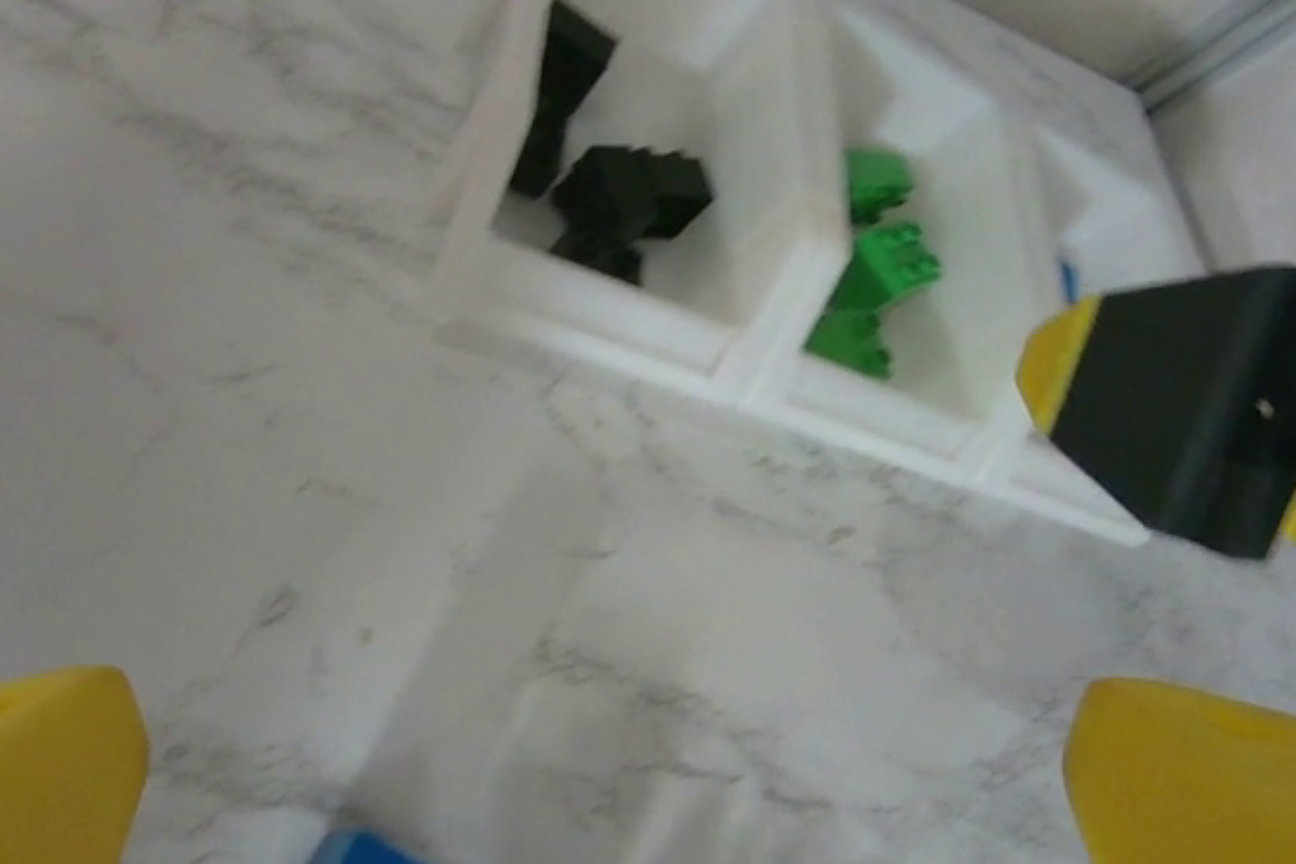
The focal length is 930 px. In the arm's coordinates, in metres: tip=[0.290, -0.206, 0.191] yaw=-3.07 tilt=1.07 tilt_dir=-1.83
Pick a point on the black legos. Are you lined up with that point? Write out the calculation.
Black legos: pixel (609, 191)
Spot straight below the gripper: (245, 816)
Offset right in the picture: about 0.084 m
Offset up in the picture: about 0.215 m
Picture right, in the arm's axes = (cos(yaw), sin(yaw)) = (cos(-3.07), sin(-3.07)) = (-0.997, -0.072)
Picture up, in the arm's axes = (-sin(yaw), cos(yaw)) = (0.072, -0.997)
Move = offset right * picture right + offset up * picture up = 0.084 * (-0.997, -0.072) + 0.215 * (0.072, -0.997) = (-0.068, -0.220) m
New position = tip + move = (0.290, -0.206) + (-0.068, -0.220) = (0.222, -0.426) m
Length of the move = sqrt((-0.068)^2 + (-0.220)^2) = 0.230 m
Lined up (within 0.02 m)? 0.230 >= 0.02, so no
